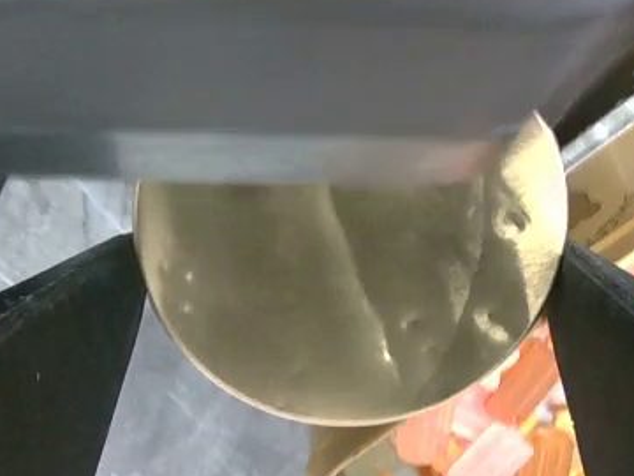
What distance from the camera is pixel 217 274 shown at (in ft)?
0.395

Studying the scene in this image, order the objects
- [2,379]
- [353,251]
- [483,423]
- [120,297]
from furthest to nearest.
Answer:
[483,423]
[120,297]
[353,251]
[2,379]

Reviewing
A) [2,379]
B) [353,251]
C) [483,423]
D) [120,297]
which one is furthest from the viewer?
[483,423]

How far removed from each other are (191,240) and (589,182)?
4.76 inches

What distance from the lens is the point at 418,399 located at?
0.134 m

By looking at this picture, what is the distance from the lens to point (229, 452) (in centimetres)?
22.6

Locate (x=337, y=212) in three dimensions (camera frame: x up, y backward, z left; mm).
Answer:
(4, -118, -4)

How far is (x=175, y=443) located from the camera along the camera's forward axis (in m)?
0.225

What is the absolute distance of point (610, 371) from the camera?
109mm

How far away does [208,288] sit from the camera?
0.122 metres

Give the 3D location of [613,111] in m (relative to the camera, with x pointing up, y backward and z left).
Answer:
(0.036, -0.191, -0.085)

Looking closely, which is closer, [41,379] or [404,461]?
[41,379]

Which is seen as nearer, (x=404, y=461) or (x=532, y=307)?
(x=532, y=307)

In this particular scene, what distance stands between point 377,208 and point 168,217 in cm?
3.5

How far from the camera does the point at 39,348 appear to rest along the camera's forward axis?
0.109 m

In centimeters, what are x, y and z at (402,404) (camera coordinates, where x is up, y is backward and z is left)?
(-3.1, -13.4, -1.6)

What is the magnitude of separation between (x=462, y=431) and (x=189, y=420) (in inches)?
3.29

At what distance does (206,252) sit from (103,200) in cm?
9.3

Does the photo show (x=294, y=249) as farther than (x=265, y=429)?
No

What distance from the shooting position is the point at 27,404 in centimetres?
10.6

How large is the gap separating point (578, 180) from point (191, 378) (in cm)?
12.9

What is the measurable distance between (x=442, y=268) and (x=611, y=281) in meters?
0.029

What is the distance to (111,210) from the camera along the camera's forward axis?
0.201 m
